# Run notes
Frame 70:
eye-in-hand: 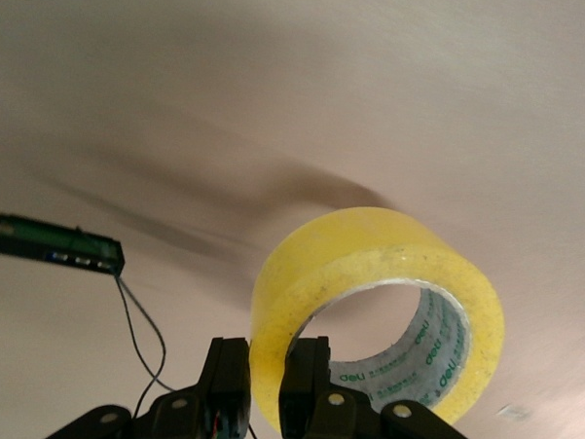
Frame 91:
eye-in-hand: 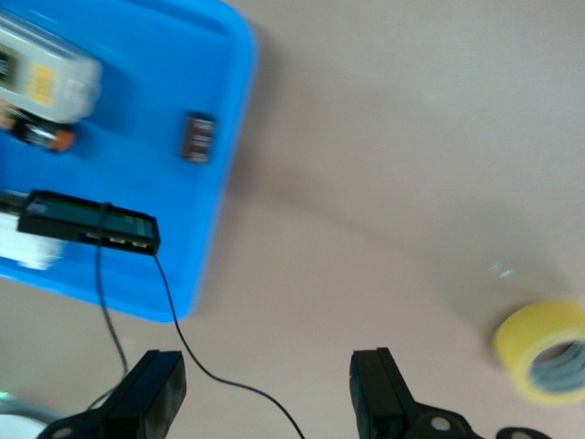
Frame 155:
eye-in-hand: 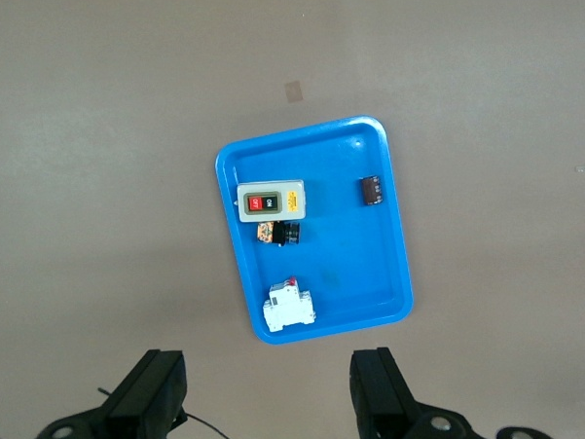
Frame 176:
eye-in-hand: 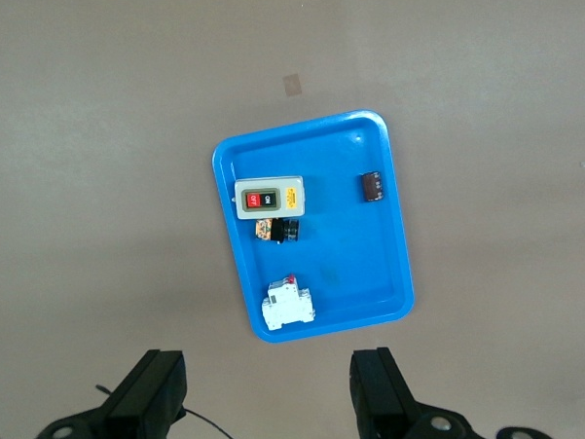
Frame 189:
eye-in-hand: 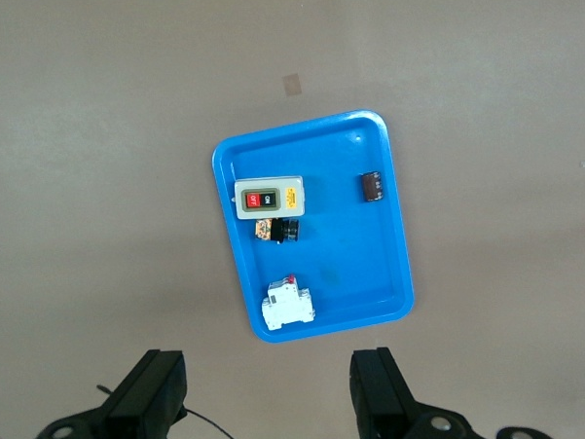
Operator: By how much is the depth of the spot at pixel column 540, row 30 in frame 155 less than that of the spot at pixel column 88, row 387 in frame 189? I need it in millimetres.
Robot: 92 millimetres.
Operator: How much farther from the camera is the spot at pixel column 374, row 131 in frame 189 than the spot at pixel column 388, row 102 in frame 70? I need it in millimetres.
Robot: 357 millimetres.
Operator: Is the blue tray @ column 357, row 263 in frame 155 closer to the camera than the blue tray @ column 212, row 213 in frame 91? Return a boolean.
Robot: False
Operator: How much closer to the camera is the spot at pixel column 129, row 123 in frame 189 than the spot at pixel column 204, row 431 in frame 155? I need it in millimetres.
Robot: 92 millimetres.
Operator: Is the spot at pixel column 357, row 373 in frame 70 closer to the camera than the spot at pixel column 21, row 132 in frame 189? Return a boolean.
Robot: True
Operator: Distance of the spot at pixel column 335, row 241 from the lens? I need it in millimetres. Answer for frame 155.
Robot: 617 millimetres.
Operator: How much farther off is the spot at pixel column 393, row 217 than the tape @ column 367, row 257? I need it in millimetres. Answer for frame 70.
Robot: 23 millimetres.
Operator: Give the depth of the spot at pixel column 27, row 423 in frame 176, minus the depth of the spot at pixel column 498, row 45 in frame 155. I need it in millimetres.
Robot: 101 millimetres.
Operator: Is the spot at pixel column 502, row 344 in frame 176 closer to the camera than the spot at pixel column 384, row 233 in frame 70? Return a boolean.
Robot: False
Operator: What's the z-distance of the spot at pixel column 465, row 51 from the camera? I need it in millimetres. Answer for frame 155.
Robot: 573 millimetres.
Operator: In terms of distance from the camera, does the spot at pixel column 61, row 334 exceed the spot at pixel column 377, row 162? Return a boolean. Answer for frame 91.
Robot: True
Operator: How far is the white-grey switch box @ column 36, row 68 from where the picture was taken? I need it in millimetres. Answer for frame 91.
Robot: 299 millimetres.
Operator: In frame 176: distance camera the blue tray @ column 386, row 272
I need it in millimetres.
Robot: 614 millimetres.
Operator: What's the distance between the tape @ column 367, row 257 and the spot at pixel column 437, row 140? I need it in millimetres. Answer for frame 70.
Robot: 113 millimetres.
